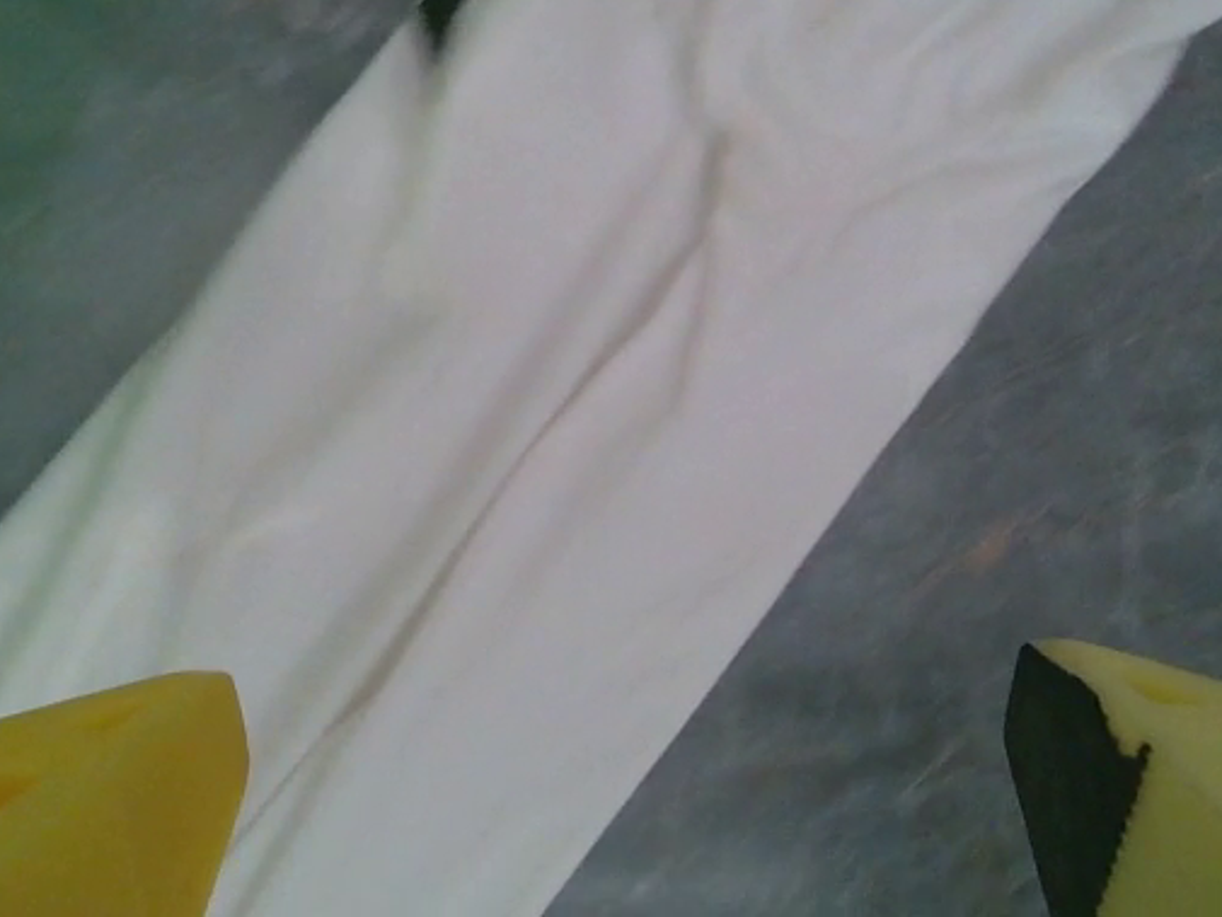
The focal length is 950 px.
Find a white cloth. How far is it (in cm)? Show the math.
Location: (577, 323)
Opposite edges: (350, 95), (849, 490)
Size in the image = √((849 - 350)² + (490 - 95)²) = 636 px
Actual size ≈ 20.3 cm
Distance = focal length · actual size / size in the image = 950 · 20.3 / 636 = 30.3 cm
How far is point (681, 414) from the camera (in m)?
0.305
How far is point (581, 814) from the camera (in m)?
0.299
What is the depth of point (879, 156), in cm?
32.0
